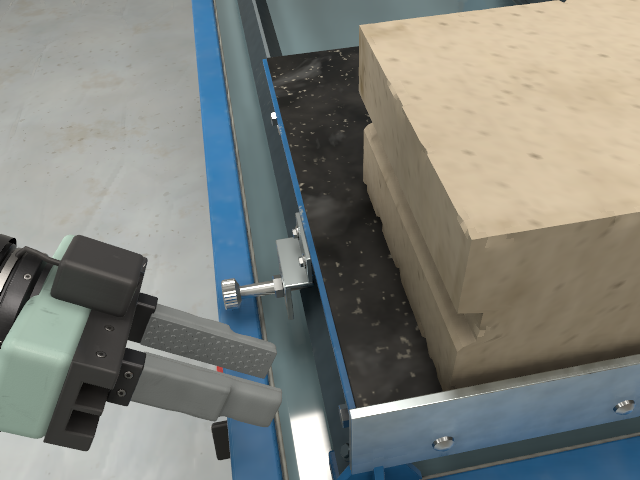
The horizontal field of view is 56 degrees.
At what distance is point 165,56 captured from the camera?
2570mm

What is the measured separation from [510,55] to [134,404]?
4.173ft

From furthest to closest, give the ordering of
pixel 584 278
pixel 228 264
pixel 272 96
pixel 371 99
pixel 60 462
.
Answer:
pixel 60 462 → pixel 272 96 → pixel 228 264 → pixel 371 99 → pixel 584 278

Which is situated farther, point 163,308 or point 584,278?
point 163,308

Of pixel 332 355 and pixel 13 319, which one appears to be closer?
pixel 13 319

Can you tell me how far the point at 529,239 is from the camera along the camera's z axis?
250 mm

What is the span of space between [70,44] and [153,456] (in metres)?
2.066

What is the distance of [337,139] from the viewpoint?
0.513 meters

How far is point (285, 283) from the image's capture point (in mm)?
439

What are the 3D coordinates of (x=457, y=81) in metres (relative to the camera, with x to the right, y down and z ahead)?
(0.075, -0.087, 0.330)

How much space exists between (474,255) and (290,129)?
0.308m

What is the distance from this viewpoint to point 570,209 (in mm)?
254

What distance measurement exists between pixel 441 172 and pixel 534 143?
5.1 centimetres

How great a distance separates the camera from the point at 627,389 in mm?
338

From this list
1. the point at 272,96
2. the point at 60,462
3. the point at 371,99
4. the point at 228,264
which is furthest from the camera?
the point at 60,462

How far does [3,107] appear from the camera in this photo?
2331mm

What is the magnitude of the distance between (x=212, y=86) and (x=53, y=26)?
2.514 metres

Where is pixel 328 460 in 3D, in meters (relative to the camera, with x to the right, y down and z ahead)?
(0.006, 0.153, 0.419)

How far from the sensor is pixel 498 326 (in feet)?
0.956

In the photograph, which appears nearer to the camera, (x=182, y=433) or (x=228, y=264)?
(x=228, y=264)

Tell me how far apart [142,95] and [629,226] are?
7.615 feet

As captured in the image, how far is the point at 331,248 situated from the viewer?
0.422 metres

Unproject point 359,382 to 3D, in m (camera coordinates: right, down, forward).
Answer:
(0.023, 0.082, 0.345)
